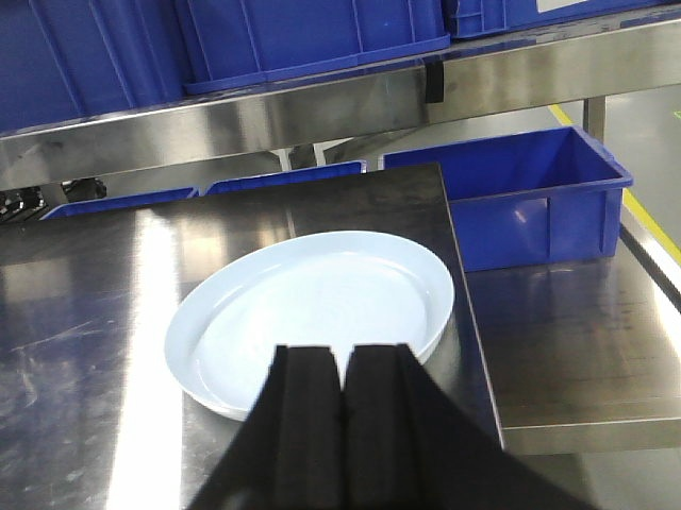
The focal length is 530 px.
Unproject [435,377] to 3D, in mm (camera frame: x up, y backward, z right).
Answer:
(-78, -289, 52)

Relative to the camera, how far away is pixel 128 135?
0.560m

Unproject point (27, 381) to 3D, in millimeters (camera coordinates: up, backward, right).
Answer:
(-98, -354, -207)

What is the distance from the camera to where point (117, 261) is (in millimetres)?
495

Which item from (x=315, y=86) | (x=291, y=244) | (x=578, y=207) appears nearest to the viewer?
(x=291, y=244)

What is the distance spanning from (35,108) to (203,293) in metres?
0.394

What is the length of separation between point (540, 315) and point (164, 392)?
807mm

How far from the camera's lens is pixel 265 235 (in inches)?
19.04

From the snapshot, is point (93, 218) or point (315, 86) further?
point (93, 218)

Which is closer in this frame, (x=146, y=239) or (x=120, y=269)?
(x=120, y=269)

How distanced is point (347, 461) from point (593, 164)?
114.3 centimetres

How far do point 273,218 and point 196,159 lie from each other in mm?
124

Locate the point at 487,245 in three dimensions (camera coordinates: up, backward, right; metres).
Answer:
(-0.021, -1.088, 0.305)

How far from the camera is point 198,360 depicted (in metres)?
0.333

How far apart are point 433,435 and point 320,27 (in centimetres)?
61.0

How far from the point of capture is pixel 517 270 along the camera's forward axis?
1116 mm

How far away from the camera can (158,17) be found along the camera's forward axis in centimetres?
62.4

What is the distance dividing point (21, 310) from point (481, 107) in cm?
45.3

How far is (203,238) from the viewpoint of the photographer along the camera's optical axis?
1.649ft

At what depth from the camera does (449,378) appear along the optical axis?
288mm

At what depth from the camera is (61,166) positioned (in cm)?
58.4

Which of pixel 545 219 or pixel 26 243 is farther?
pixel 545 219

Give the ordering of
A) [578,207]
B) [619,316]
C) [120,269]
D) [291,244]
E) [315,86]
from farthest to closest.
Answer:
[578,207] → [619,316] → [315,86] → [120,269] → [291,244]
